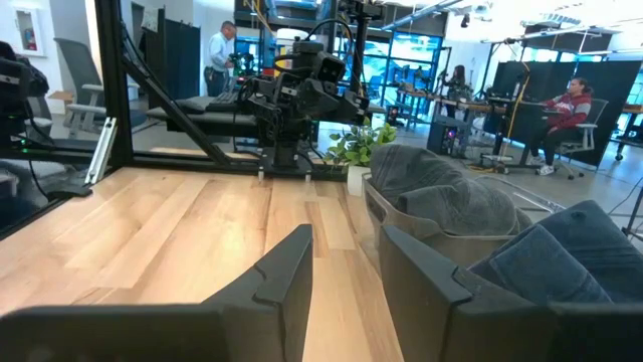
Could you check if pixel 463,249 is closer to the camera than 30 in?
Yes.
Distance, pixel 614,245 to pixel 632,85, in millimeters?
~4895 mm
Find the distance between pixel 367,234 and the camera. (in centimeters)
It's 53.5 cm away.
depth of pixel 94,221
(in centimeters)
The camera is 48.5 cm from pixel 94,221.
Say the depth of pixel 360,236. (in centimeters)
52.6 cm, roughly.
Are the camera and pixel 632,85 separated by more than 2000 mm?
Yes.
